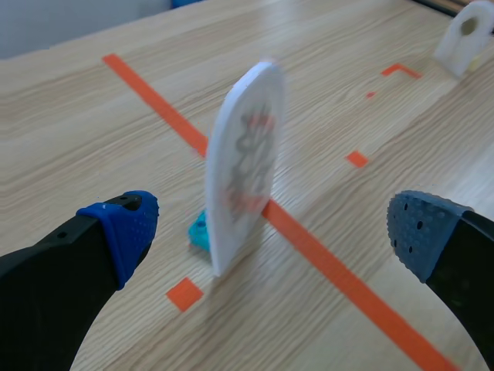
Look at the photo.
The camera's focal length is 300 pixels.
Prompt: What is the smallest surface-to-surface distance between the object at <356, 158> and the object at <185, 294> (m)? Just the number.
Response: 0.197

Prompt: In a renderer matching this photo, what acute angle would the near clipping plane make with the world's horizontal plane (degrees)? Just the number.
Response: 37

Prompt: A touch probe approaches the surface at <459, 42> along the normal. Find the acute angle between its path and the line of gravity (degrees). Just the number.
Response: 86

